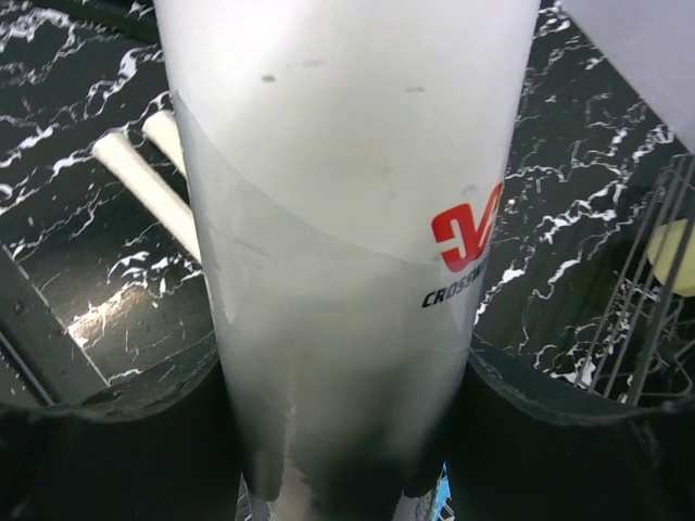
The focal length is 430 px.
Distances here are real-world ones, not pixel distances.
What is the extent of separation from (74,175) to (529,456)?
424mm

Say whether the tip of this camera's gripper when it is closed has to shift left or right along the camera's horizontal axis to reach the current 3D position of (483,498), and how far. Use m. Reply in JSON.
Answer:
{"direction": "right", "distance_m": 0.028}

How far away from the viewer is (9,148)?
0.363 meters

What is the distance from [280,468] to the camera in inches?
3.47

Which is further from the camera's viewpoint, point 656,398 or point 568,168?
point 568,168

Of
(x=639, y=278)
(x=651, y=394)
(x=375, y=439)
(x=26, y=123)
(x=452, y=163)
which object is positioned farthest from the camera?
(x=639, y=278)

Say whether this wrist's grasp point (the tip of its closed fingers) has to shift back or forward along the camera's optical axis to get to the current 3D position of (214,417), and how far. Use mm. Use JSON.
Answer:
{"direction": "back", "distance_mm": 61}

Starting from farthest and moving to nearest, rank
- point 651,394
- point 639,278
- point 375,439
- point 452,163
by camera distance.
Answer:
point 639,278, point 651,394, point 375,439, point 452,163

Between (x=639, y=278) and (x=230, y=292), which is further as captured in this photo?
(x=639, y=278)

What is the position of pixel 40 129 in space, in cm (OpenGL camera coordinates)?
(-27.6, 12.0, -37.3)

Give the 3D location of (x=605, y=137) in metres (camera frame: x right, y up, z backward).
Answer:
(0.321, 0.162, -0.532)

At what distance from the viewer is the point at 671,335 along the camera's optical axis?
460 mm

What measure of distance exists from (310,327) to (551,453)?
0.122ft

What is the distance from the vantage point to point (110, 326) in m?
0.347

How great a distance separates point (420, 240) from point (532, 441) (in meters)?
0.033

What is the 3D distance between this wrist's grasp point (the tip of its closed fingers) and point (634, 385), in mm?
287

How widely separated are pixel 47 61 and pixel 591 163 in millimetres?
592

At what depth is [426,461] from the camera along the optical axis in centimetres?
9.3

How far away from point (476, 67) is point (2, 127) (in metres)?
0.458

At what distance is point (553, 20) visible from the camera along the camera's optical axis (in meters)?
0.565

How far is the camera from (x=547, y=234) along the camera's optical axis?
473 millimetres

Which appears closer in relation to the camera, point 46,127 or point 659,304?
point 659,304

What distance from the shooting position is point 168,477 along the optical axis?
67mm

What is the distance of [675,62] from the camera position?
0.521 metres

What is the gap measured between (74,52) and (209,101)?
0.460m

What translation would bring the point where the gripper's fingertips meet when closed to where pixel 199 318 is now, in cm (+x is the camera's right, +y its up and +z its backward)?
(-12.9, -2.7, -21.5)

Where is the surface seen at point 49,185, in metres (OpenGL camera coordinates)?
(-0.261, 0.069, -0.363)
